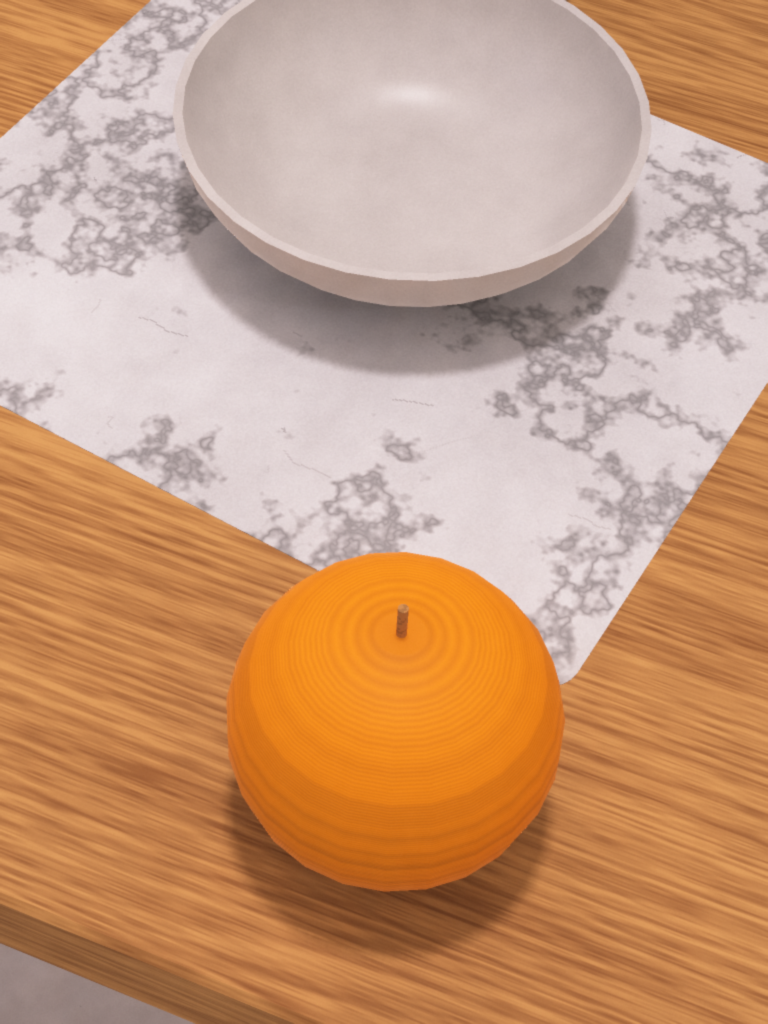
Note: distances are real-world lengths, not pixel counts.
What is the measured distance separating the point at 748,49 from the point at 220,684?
0.320 metres

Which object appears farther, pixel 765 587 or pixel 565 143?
pixel 565 143

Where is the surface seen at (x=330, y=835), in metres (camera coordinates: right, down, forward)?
(-0.012, 0.074, 0.457)

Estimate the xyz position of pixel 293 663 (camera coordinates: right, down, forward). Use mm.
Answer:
(-21, 35, 459)

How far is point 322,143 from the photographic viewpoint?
26.00 inches

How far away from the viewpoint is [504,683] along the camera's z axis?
0.458 meters

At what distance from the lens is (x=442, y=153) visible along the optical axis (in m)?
0.660

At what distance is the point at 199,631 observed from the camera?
547 millimetres

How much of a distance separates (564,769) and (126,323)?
0.657ft

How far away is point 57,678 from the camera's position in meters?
0.536

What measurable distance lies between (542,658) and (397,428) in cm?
13.7

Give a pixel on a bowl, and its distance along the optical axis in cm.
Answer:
(412,140), 66.3 cm

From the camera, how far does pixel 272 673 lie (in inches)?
18.18

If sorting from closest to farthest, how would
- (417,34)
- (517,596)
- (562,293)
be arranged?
1. (517,596)
2. (562,293)
3. (417,34)

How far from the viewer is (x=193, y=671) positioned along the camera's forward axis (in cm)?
53.9

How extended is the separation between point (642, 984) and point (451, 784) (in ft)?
0.270

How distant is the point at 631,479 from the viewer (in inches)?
23.00
